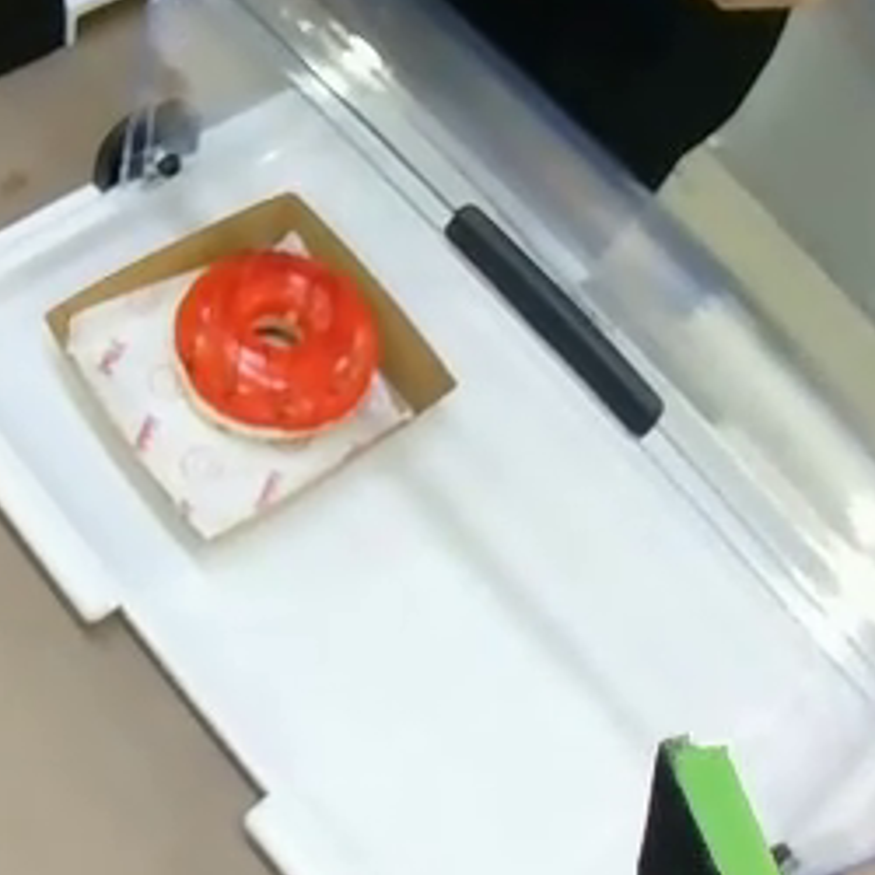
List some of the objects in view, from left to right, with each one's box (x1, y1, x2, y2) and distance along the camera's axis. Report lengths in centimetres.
brown cardboard box: [46, 192, 455, 455], 57.3 cm
red frosted donut: [175, 248, 382, 441], 57.9 cm

